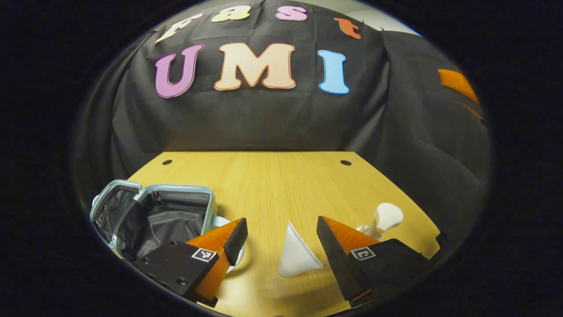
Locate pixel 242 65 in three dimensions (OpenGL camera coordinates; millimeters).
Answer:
(-157, 447, -438)

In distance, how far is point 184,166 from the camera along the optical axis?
48.6cm

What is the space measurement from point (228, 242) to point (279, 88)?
60.2 cm

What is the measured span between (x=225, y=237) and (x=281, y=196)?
282 mm

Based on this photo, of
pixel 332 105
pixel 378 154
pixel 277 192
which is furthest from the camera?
pixel 378 154

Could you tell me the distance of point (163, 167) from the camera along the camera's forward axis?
45.7 cm

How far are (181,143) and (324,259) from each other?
0.763 meters

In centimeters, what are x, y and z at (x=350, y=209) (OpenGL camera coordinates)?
(18.3, -14.3, -31.8)

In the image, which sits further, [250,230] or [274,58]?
[274,58]

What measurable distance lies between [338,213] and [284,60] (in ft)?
2.171

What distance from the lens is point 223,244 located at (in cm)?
8.2

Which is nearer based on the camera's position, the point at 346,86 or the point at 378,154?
the point at 346,86

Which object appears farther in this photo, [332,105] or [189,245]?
[332,105]

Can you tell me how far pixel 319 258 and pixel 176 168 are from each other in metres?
0.592

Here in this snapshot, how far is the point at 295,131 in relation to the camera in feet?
2.051

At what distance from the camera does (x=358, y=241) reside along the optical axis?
0.258 feet

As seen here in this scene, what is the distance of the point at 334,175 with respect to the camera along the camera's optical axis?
474mm

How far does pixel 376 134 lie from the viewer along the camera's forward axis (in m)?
0.652

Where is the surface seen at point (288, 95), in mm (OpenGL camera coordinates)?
(33, 318, -537)

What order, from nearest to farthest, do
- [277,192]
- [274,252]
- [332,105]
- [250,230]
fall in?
[274,252] → [250,230] → [277,192] → [332,105]

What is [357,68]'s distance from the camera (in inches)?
18.91

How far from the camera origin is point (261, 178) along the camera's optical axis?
44.3cm

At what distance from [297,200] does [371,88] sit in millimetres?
729
